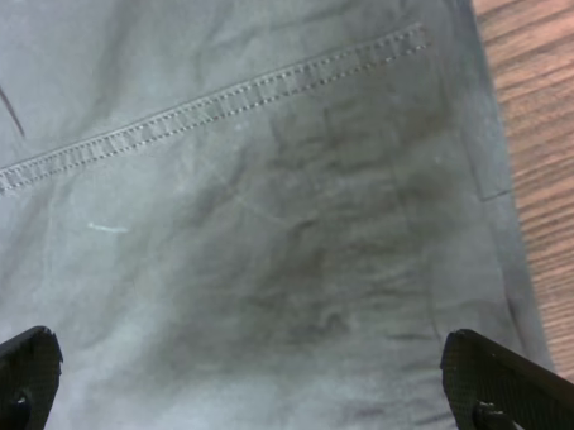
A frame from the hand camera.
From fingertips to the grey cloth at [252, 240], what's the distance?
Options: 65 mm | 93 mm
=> 93 mm
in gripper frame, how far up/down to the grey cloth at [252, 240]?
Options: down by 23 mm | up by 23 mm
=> down by 23 mm
